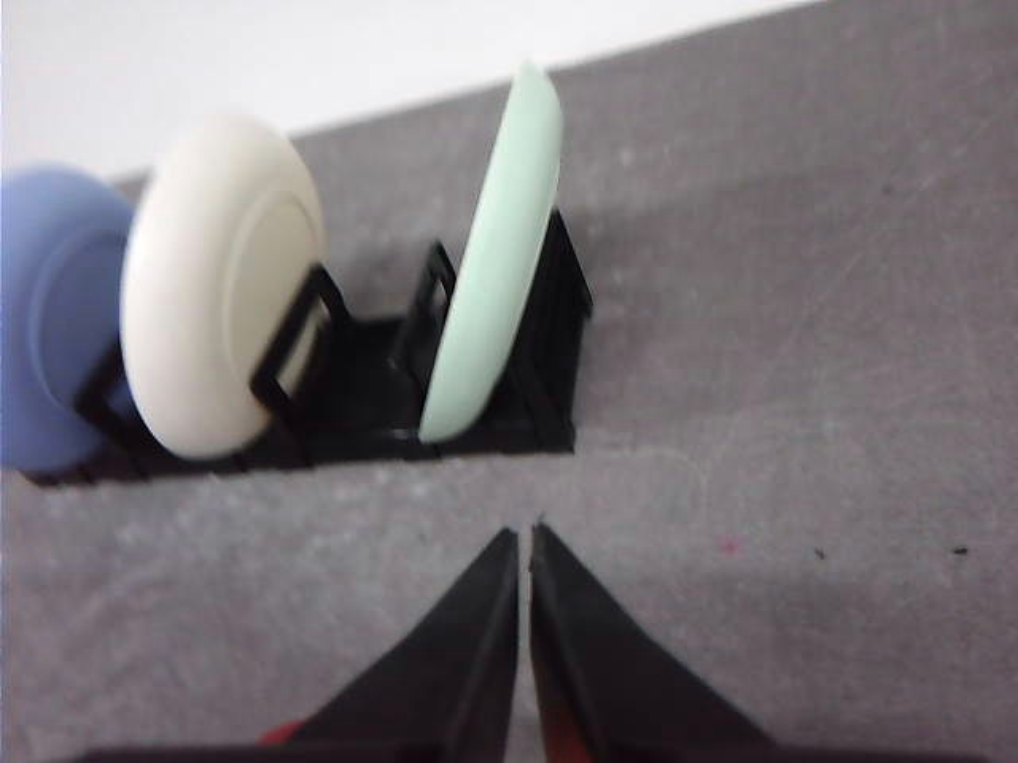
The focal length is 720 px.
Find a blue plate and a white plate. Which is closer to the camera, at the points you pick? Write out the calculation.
Blue plate: pixel (66, 218), depth ≈ 41.8 cm
White plate: pixel (228, 237), depth ≈ 35.3 cm
Depths: 35.3 < 41.8
Closer to the camera: white plate
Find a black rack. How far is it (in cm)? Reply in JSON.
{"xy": [355, 409], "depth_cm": 45.9}
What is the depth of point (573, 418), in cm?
40.1
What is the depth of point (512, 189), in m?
0.28
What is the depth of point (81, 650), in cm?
40.6
